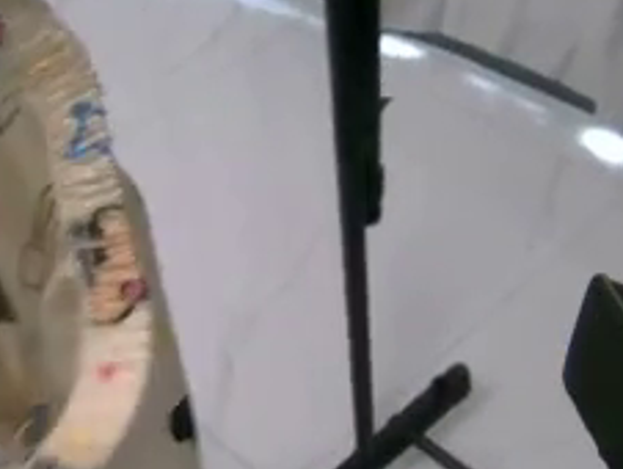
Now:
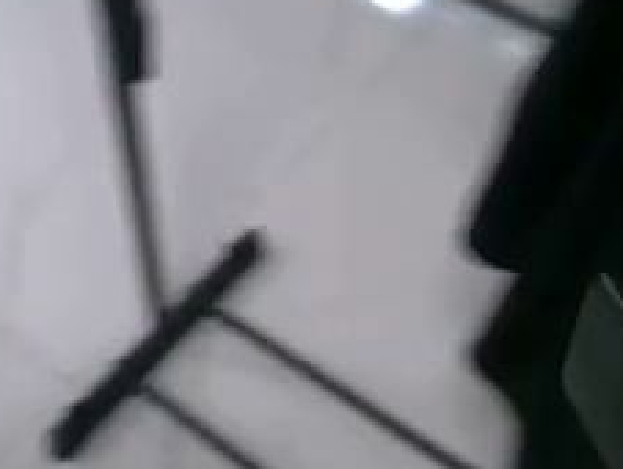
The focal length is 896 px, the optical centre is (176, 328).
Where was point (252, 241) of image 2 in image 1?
[455, 376]
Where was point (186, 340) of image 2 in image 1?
[390, 467]
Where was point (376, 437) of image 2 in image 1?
out of view
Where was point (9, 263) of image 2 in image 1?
[226, 380]
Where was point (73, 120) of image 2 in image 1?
[292, 253]
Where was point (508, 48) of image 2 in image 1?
out of view
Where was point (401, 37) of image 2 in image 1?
[617, 188]
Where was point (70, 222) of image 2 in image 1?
[284, 346]
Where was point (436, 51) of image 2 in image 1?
out of view
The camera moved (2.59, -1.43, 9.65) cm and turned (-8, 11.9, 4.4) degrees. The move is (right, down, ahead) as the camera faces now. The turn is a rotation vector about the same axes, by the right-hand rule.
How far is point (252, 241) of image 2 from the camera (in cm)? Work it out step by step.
Match in image 1: (455, 376)
Lens distortion: small
With the camera's turn undone = (455, 376) rotated by (8, -11.9, -4.4) degrees = (259, 237)
Disparity in x = 259 - 252 = 7 px, too small to triangulate
Depth ~ 120.9 cm
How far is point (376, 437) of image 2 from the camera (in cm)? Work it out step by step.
Match in image 1: out of view, so can't triangulate
Depth ~ 108.1 cm
